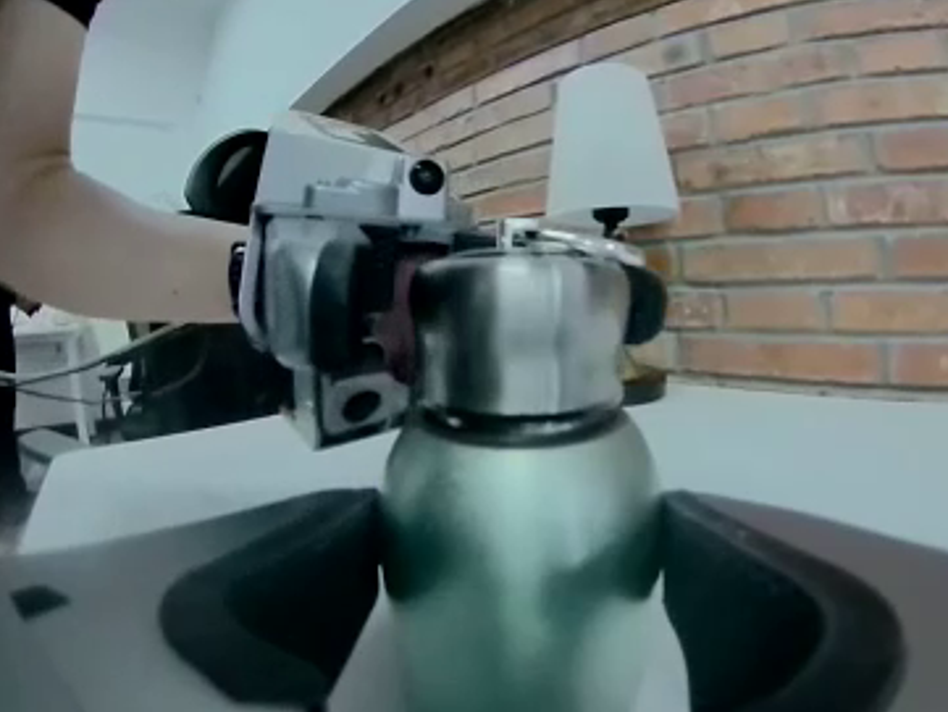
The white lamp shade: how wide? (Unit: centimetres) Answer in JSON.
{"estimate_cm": 12.6}

